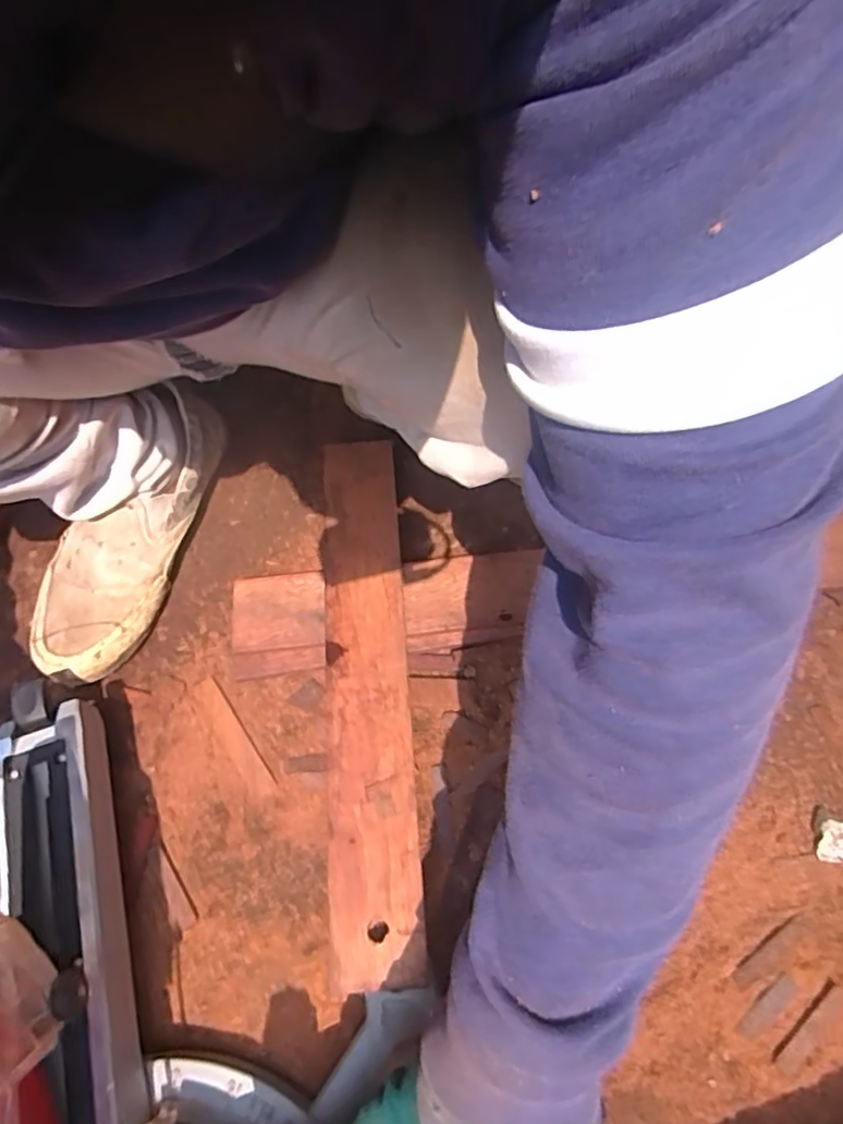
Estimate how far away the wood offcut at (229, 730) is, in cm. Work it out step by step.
Edges: (198, 684), (267, 795)
Physical size ≈ 10.8 cm
Apparent size = √((267 − 198)² + (795 − 684)²) = 131 px
Focal length ≈ 650 px
Distance = focal length × physical size / apparent size = 650 × 10.8 / 131 = 53.6 cm
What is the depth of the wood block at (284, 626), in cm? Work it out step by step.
Edges: (278, 576), (278, 675)
Physical size ≈ 8.6 cm
Apparent size = 675 − 576 = 99 px
Distance = focal length × physical size / apparent size = 650 × 8.6 / 99 = 56.5 cm
